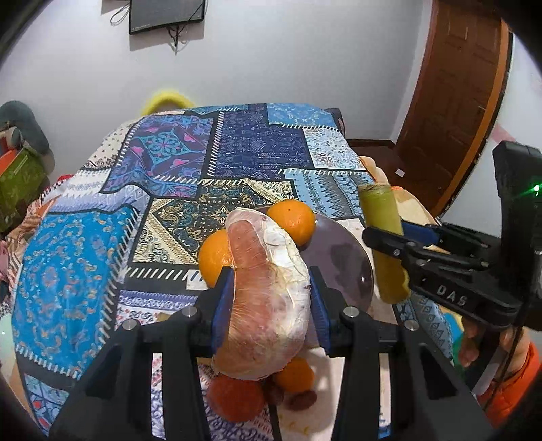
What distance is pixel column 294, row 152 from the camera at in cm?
Maybe 42.8 centimetres.
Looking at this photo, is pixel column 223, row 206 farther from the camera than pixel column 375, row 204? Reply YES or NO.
YES
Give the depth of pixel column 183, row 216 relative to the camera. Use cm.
Pixel column 183, row 216 sits about 28.3 centimetres away.
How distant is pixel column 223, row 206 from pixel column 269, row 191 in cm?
My estimate is 8.6 centimetres.
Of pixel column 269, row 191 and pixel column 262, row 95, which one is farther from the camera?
Pixel column 262, row 95.
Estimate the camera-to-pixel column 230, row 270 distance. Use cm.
Looks like 11.2 centimetres.
